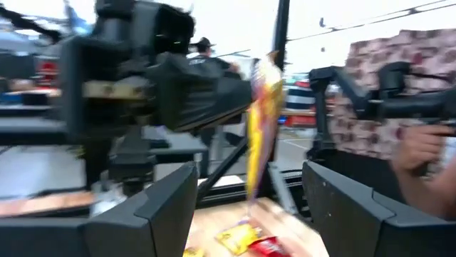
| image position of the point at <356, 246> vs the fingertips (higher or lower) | lower |
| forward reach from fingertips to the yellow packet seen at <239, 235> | 26.8 cm |
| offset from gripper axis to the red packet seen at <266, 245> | 5.9 cm right / 30.0 cm down |
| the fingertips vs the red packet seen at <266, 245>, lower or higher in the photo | higher |
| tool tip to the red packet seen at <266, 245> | 38.9 cm |
